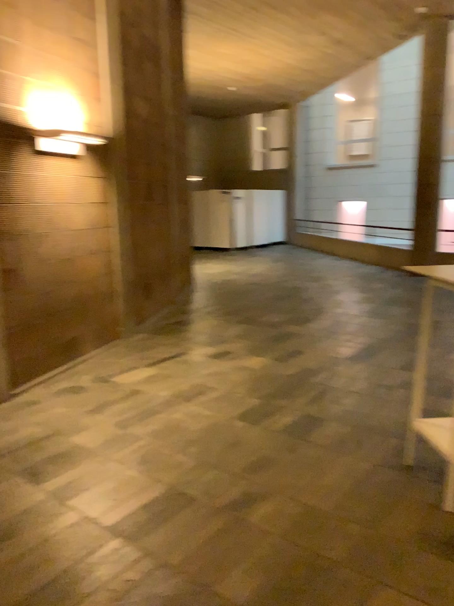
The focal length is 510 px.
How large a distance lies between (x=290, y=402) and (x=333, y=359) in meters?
1.12

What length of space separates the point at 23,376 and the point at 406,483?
10.3ft

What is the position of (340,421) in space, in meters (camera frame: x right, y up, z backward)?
(0.80, -0.85, -3.57)

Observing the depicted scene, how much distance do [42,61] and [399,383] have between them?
4049 millimetres

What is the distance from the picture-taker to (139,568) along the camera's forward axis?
7.17ft

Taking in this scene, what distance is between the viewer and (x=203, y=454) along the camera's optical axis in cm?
314

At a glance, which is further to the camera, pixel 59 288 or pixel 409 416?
pixel 59 288

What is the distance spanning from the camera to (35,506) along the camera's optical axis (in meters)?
2.65

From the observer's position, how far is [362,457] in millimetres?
3078

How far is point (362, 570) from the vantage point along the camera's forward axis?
7.05ft

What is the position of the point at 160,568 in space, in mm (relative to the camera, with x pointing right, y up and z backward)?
(-290, -1151, -2180)

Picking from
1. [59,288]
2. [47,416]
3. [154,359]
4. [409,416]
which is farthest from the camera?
[154,359]

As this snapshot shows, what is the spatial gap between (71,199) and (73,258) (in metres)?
0.55

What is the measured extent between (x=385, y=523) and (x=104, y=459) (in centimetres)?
167

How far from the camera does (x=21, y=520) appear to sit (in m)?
2.53

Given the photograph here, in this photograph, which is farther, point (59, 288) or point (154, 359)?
point (154, 359)

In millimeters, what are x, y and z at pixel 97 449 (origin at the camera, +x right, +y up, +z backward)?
(-839, -950, -3234)

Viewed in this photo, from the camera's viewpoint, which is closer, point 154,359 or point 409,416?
point 409,416

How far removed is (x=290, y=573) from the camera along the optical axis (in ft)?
7.02

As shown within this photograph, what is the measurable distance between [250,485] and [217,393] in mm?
1386

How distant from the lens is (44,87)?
427cm

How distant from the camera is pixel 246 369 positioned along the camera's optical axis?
4684 millimetres

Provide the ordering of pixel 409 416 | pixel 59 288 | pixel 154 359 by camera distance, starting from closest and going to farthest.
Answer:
pixel 409 416
pixel 59 288
pixel 154 359
